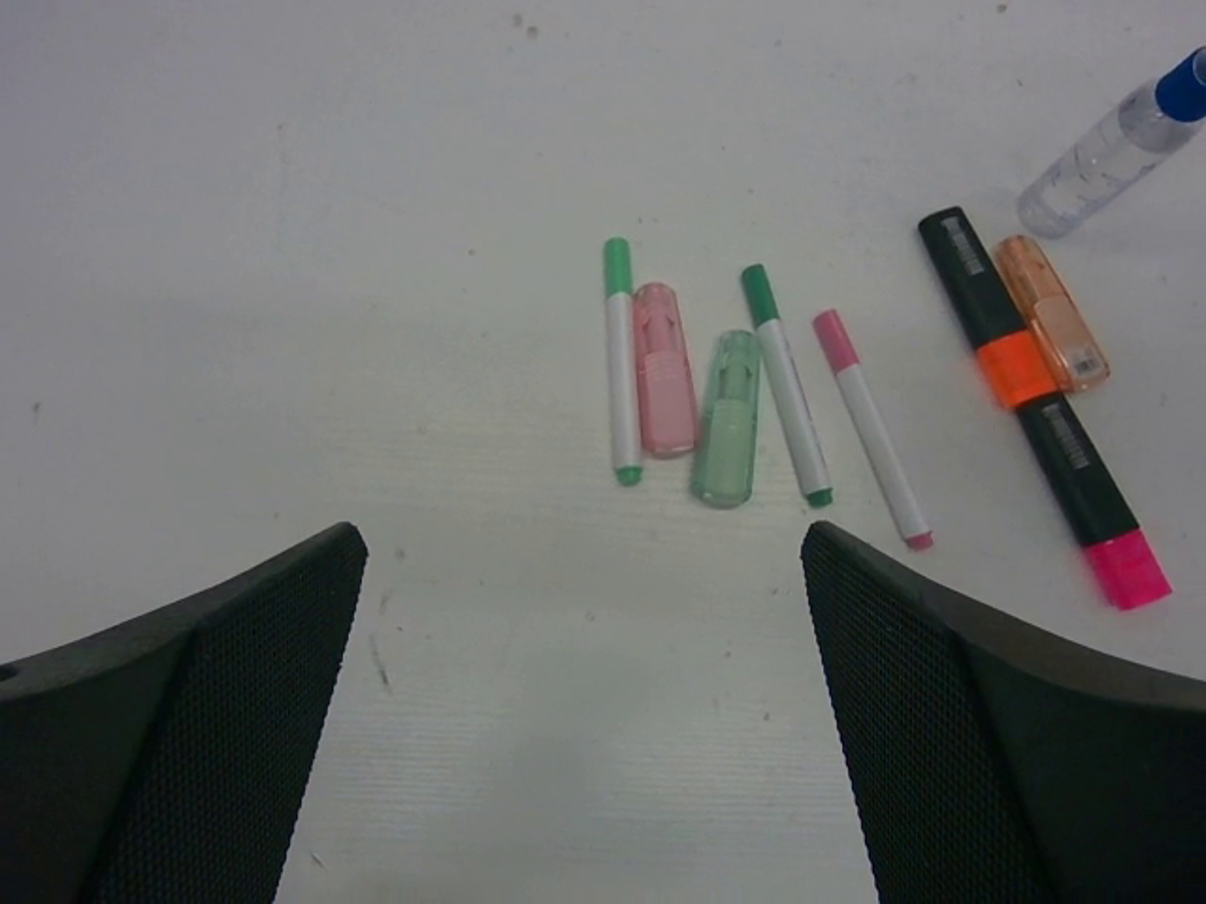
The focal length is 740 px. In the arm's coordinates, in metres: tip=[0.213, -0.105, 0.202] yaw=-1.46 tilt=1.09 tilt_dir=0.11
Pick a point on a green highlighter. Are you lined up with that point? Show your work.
Green highlighter: at (726, 419)
Going straight down, the gripper lands at: (589, 613)
Error right in the picture ≈ 0.063 m
Error up in the picture ≈ 0.090 m
Picture right, in the arm's axes = (cos(yaw), sin(yaw)) = (cos(-1.46), sin(-1.46)) = (0.111, -0.994)
Picture up, in the arm's axes = (-sin(yaw), cos(yaw)) = (0.994, 0.111)
Move = error right × picture right + error up × picture up = 0.063 × (0.111, -0.994) + 0.090 × (0.994, 0.111) = (0.096, -0.053) m
New position = tip + move = (0.213, -0.105) + (0.096, -0.053) = (0.309, -0.158) m
Length of the move = √(0.096² + (-0.053)²) = 0.110 m
Lined up (within 0.02 m)? 0.110 ≥ 0.02, so no
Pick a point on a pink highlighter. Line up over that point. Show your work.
Pink highlighter: at (662, 368)
Going straight down, the gripper lands at: (589, 613)
Error right in the picture ≈ 0.034 m
Error up in the picture ≈ 0.114 m
Picture right, in the arm's axes = (cos(yaw), sin(yaw)) = (cos(-1.46), sin(-1.46)) = (0.111, -0.994)
Picture up, in the arm's axes = (-sin(yaw), cos(yaw)) = (0.994, 0.111)
Move = error right × picture right + error up × picture up = 0.034 × (0.111, -0.994) + 0.114 × (0.994, 0.111) = (0.117, -0.021) m
New position = tip + move = (0.213, -0.105) + (0.117, -0.021) = (0.330, -0.126) m
Length of the move = √(0.117² + (-0.021)²) = 0.119 m
Lined up to begin with (within 0.02 m)? 0.119 ≥ 0.02, so no
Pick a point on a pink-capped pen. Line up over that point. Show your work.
Pink-capped pen: at (871, 426)
Going straight down, the gripper lands at: (589, 613)
Error right in the picture ≈ 0.135 m
Error up in the picture ≈ 0.088 m
Picture right, in the arm's axes = (cos(yaw), sin(yaw)) = (cos(-1.46), sin(-1.46)) = (0.111, -0.994)
Picture up, in the arm's axes = (-sin(yaw), cos(yaw)) = (0.994, 0.111)
Move = error right × picture right + error up × picture up = 0.135 × (0.111, -0.994) + 0.088 × (0.994, 0.111) = (0.102, -0.124) m
New position = tip + move = (0.213, -0.105) + (0.102, -0.124) = (0.315, -0.229) m
Length of the move = √(0.102² + (-0.124)²) = 0.161 m
Lined up to begin with (within 0.02 m)? 0.161 ≥ 0.02, so no
